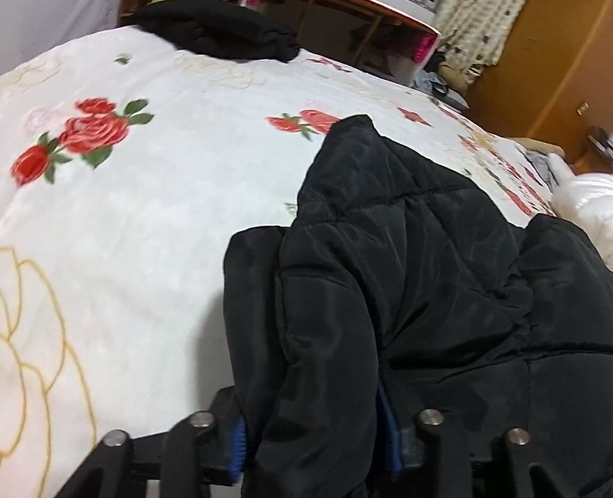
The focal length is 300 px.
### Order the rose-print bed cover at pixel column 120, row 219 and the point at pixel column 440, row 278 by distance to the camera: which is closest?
I'd say the point at pixel column 440, row 278.

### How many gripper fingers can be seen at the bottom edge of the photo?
Two gripper fingers can be seen.

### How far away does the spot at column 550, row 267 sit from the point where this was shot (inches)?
About 5.2 in.

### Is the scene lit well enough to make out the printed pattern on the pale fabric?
Yes, the lighting is bright enough to see the pattern clearly.

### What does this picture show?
A gripper is at a piece of black quilted, padded fabric that is bunched up over a white bed cover printed with red roses, with another dark item and wooden furniture in the background.

